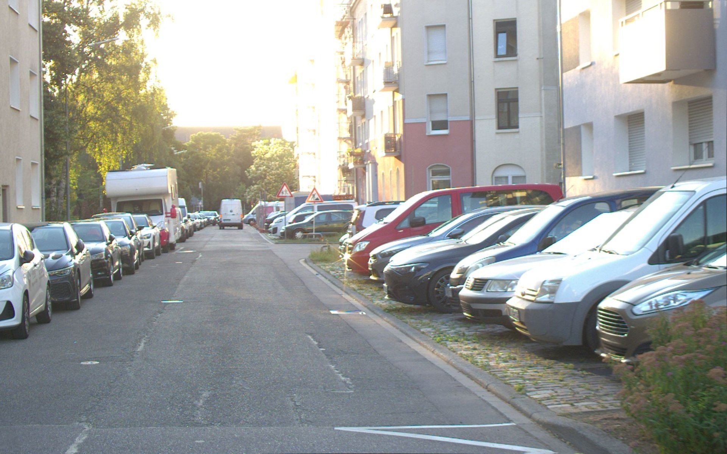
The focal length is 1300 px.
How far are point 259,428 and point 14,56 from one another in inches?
1218

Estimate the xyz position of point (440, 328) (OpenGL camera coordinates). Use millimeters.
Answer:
(1045, -1392, -17084)

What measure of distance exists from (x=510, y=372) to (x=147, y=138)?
2035 inches

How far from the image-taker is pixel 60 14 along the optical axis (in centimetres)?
5375

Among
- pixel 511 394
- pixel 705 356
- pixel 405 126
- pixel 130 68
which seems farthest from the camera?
pixel 405 126

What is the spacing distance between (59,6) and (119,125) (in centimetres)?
789

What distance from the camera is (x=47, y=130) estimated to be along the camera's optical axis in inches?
1755

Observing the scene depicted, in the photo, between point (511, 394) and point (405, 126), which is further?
point (405, 126)

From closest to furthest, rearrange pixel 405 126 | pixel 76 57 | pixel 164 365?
pixel 164 365
pixel 76 57
pixel 405 126

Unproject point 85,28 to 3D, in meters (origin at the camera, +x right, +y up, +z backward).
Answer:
(-11.57, 8.10, -54.53)

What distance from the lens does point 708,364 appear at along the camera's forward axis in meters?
7.37

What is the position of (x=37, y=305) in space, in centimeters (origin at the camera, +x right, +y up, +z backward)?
(-407, -104, -1631)

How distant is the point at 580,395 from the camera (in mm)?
10764

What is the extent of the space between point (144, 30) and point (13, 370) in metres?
47.5

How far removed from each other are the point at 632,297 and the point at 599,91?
22118 mm

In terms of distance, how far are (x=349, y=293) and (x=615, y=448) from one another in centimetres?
1695

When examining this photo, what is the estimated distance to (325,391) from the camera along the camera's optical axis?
38.4 ft

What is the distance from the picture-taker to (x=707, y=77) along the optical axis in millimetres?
25003

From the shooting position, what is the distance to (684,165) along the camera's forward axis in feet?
86.2

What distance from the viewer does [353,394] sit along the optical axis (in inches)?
453

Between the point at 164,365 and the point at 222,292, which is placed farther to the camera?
the point at 222,292

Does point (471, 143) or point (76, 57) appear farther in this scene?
point (471, 143)

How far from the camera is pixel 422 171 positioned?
6620 cm
